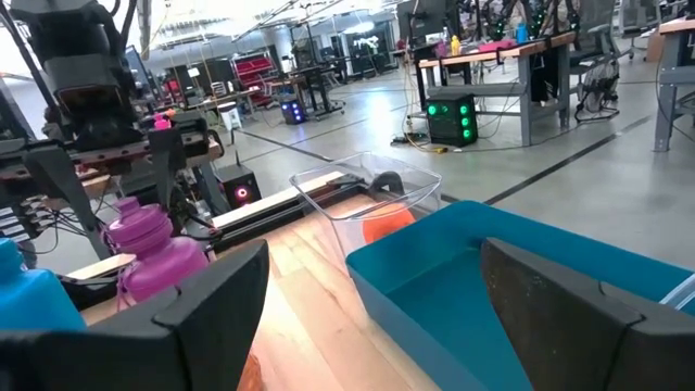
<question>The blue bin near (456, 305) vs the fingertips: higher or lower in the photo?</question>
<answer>Lower</answer>
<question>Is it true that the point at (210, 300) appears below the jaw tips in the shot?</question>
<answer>Yes</answer>
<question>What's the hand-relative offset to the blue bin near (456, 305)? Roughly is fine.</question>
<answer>Right: 4 inches; down: 7 inches; forward: 8 inches</answer>
